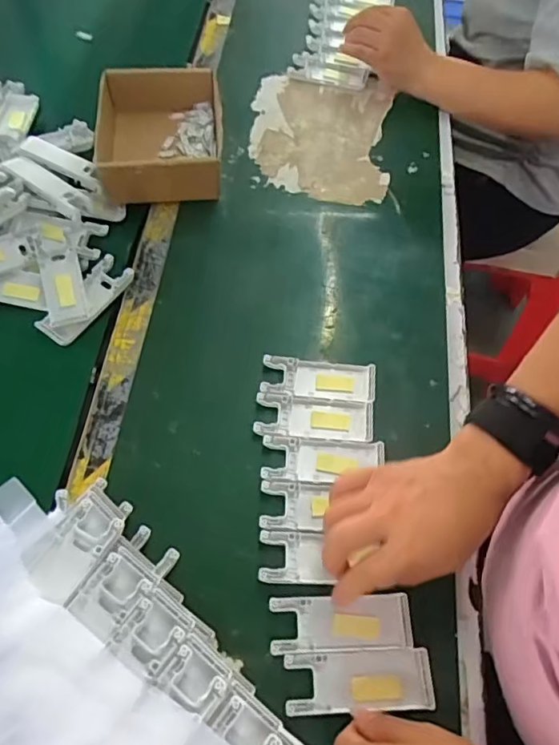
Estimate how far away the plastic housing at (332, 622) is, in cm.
41.8
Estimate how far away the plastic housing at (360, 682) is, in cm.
40.2
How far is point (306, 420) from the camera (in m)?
0.494
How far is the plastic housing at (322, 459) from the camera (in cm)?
48.0
